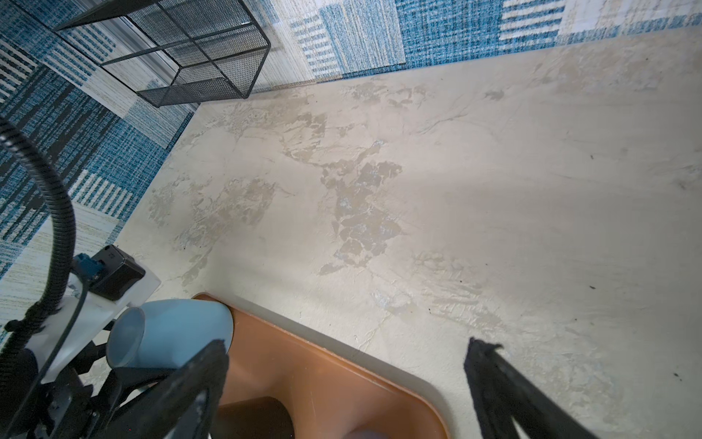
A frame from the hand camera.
range to the spot at pixel (495, 143) (meters): 0.297
greater camera distance (the spot at pixel (397, 342), the spot at pixel (60, 62)): spot at pixel (60, 62)
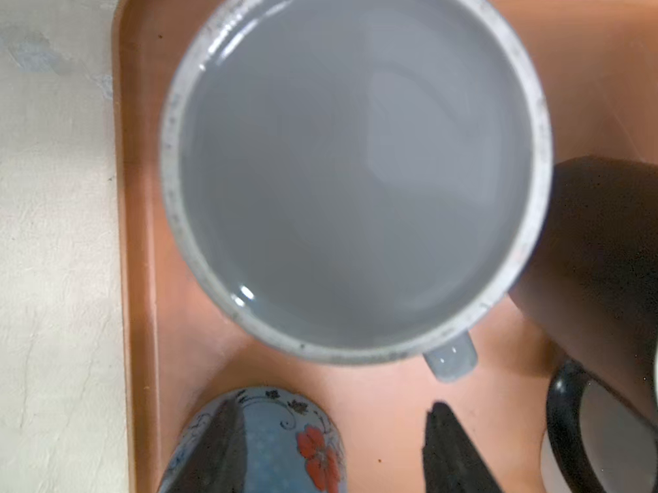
range to the spot at pixel (96, 308) (meters): 0.213
greater camera distance (the spot at pixel (165, 376), the spot at pixel (274, 447)): spot at pixel (165, 376)
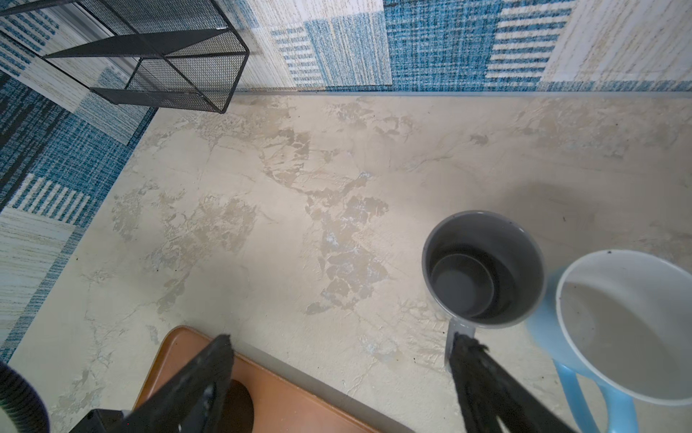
range to the spot at pixel (528, 397) (meters): 0.064
greater camera distance (the spot at pixel (305, 216), the spot at pixel (576, 226)): spot at pixel (305, 216)
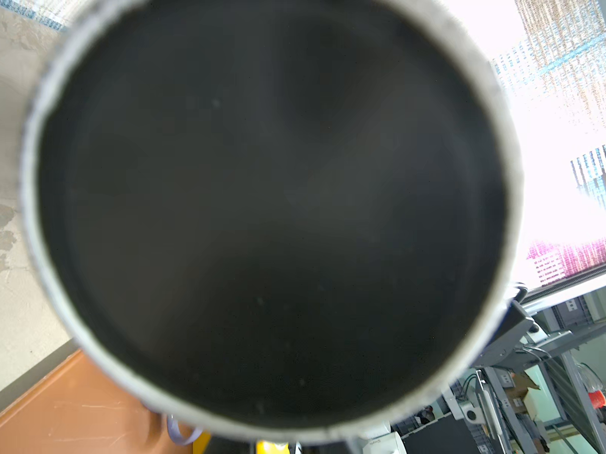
range to the spot at pixel (25, 311) (meters): 0.223
greater camera distance (the spot at pixel (519, 47), the spot at pixel (583, 219)): spot at pixel (583, 219)
